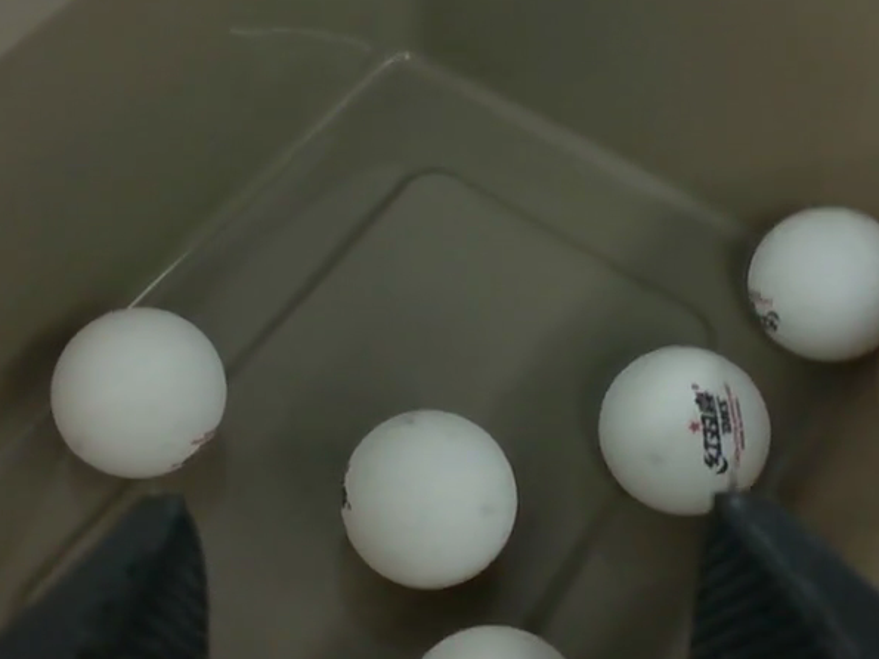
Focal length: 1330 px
Q: What's the minimum gripper opening that fits around the table tennis ball at (429,491)? Answer in a sentence.
A: To grasp the table tennis ball at (429,491), the gripper must open about 3.9 centimeters.
